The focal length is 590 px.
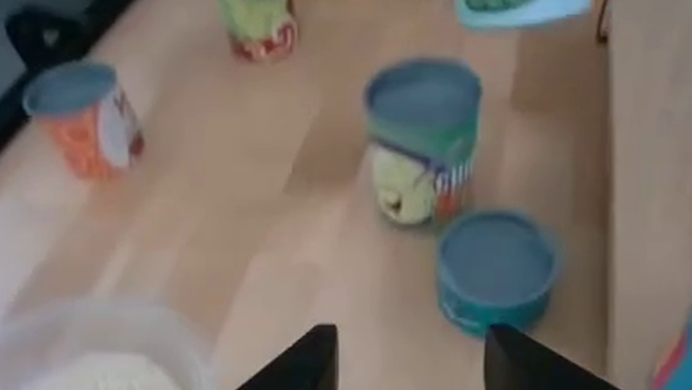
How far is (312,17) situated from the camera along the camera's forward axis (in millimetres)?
555

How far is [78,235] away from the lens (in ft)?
1.29

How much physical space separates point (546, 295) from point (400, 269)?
8.8 cm

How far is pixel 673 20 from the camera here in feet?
1.35

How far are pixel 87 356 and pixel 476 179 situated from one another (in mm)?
257

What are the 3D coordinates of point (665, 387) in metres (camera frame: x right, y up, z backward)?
(0.121, -0.072, -0.211)

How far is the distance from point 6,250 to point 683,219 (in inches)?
16.27

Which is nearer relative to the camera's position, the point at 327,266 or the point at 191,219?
the point at 327,266

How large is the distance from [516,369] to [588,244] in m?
0.28

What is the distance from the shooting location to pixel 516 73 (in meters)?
0.46

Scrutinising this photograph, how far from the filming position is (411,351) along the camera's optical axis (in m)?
0.31

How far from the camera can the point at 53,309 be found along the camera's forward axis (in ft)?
0.97

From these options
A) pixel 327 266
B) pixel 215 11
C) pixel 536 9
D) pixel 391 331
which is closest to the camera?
pixel 536 9

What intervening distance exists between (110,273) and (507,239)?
24.5cm

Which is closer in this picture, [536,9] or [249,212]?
[536,9]

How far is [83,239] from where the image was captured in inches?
15.46

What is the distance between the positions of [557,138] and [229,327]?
0.25 meters

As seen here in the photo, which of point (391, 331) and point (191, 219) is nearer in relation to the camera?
point (391, 331)

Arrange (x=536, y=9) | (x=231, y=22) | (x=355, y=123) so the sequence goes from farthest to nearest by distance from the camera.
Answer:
(x=231, y=22), (x=355, y=123), (x=536, y=9)

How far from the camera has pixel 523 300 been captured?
0.29 metres

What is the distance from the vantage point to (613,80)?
37.5 centimetres

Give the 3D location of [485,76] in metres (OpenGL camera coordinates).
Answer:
(0.109, 0.091, -0.463)

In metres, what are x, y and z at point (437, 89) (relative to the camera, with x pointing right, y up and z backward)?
(0.051, 0.058, -0.329)
